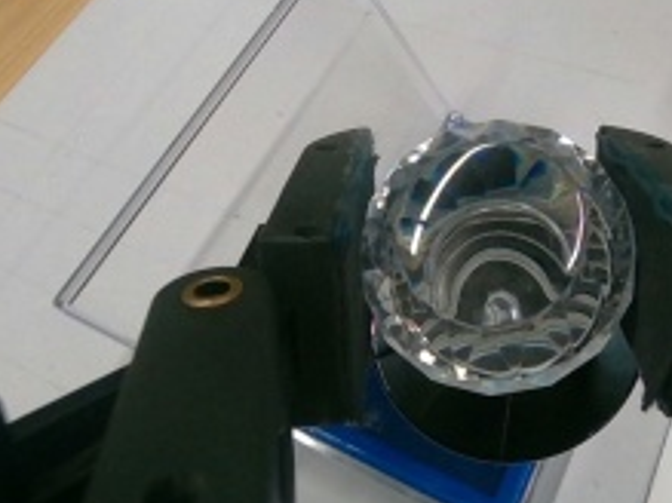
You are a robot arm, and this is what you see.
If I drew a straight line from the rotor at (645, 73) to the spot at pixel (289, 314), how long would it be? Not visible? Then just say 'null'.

null

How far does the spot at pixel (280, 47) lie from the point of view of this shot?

Depth: 20.9 cm.

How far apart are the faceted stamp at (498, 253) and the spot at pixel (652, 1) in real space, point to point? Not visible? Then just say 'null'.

Just about 24.7 cm.

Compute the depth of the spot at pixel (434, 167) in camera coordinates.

The spot at pixel (434, 167) sits about 10.1 cm away.

